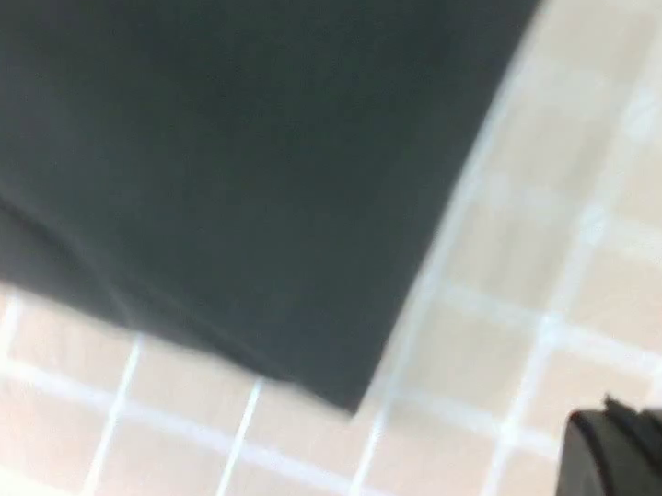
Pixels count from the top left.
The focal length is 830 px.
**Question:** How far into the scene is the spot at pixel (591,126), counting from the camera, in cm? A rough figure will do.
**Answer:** Roughly 29 centimeters.

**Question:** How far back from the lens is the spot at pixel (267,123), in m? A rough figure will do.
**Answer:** It's about 0.29 meters away.

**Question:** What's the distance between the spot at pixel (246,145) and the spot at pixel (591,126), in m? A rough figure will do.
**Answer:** Roughly 0.12 meters in a straight line.

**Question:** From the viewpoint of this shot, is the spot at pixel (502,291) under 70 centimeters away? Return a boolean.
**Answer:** true

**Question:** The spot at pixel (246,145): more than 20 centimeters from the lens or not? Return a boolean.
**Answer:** true

